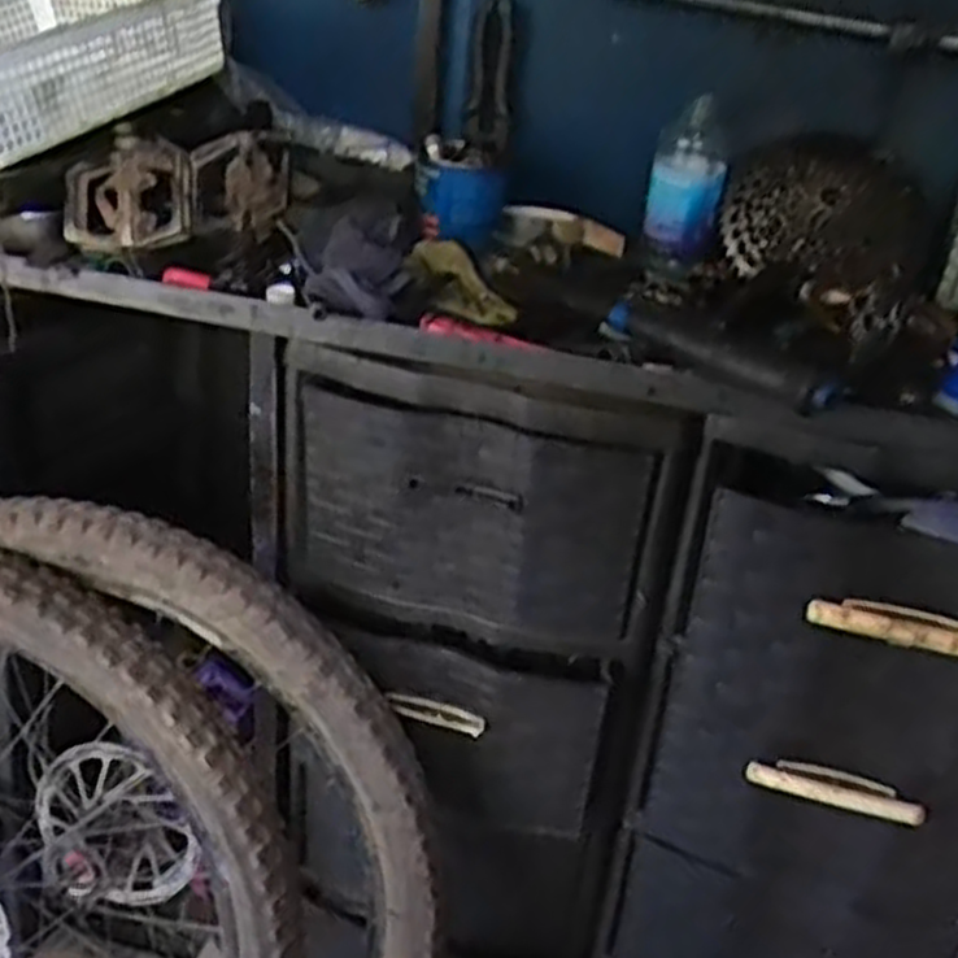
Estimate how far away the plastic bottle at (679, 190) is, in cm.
110.7
